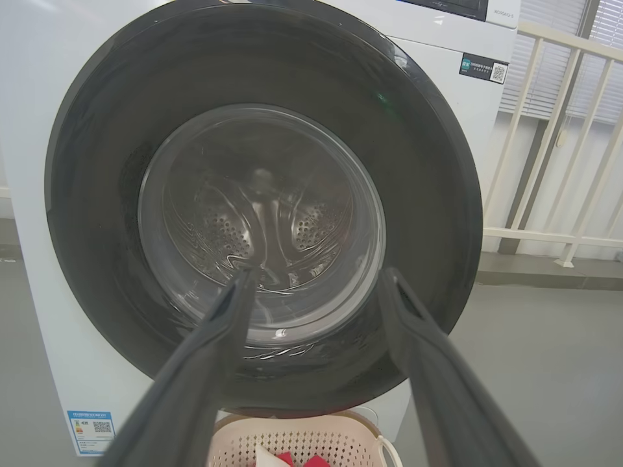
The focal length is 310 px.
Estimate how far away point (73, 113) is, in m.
0.31
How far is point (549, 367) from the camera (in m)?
0.91
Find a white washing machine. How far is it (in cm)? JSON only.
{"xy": [167, 98], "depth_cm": 32.0}
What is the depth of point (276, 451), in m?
0.51
